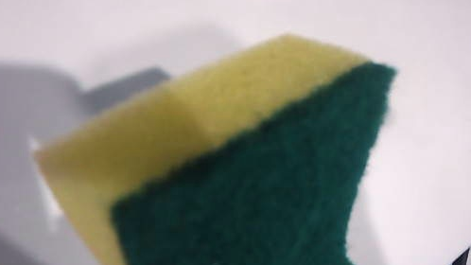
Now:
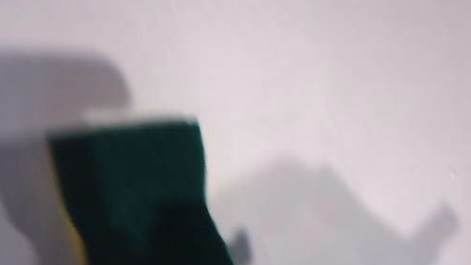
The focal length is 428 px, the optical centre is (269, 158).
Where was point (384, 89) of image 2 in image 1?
[334, 9]
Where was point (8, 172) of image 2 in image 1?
out of view
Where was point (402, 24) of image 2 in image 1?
out of view
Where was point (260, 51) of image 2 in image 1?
out of view
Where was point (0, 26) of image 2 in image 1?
out of view
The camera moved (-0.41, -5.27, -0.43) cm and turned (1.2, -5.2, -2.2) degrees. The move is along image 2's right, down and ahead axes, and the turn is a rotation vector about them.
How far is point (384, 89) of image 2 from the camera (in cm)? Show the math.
In image 1: (334, 9)
Lens distortion: small
Without the rotation = (334, 9) rotated by (-1.2, 5.2, 2.2) degrees = (379, 20)
Disparity in y = 20 − 89 = -69 px
Pixels from centre = 20 − 158 = -138 px
Depth = (focal length × move down − pixels from centre × move ahead) / disparity = (428 × (-5.27) − (-138) × (-0.43)) / (-69) = (-2255.56 − 59.34) / (-69) = -2314.9 / (-69) = 33.5 cm
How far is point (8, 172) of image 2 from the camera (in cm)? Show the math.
In image 1: out of view, so can't triangulate
Depth by eye ≈ 19.3 cm
